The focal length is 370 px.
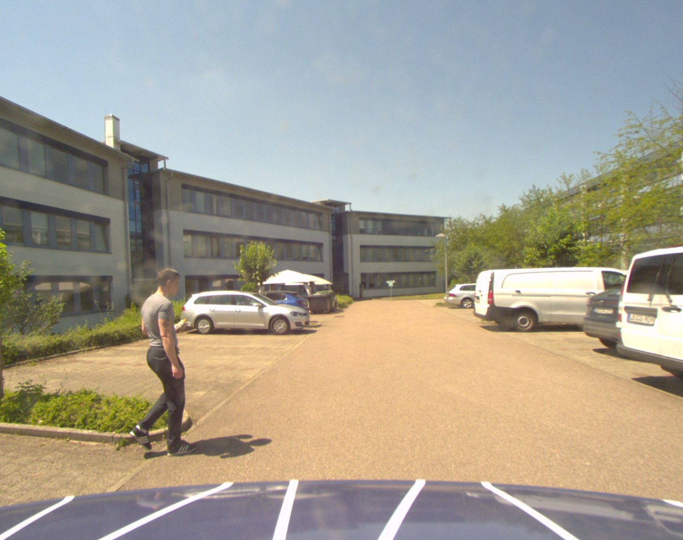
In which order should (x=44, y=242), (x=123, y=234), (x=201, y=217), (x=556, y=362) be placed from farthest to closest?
(x=201, y=217) → (x=123, y=234) → (x=44, y=242) → (x=556, y=362)

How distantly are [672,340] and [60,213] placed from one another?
20998mm

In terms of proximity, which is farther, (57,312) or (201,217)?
(201,217)

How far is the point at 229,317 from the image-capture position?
12071mm

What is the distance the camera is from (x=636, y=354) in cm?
567

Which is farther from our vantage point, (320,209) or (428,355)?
(320,209)

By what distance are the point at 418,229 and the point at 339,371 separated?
43.3m

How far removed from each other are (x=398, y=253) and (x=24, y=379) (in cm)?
4370

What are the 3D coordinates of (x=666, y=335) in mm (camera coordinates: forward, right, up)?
(5126, 3948, -820)

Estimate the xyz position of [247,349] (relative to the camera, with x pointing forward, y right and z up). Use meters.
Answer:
(9.92, -2.64, -2.19)

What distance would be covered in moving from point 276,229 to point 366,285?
18652 mm

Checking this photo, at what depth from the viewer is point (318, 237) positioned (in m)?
38.7

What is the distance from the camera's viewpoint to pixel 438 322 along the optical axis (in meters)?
16.2

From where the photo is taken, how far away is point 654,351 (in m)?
5.29

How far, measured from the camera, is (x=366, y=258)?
146ft

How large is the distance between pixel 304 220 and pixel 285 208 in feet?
9.04

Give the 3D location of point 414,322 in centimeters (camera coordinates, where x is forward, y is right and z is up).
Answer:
(1632, 298, -225)

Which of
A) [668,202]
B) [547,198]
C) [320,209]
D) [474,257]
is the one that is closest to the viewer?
[668,202]

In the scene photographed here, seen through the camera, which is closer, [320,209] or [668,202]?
[668,202]

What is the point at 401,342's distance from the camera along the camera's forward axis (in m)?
10.8

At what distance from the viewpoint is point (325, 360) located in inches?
326

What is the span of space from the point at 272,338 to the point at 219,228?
18.1 meters

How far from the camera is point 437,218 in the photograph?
167ft
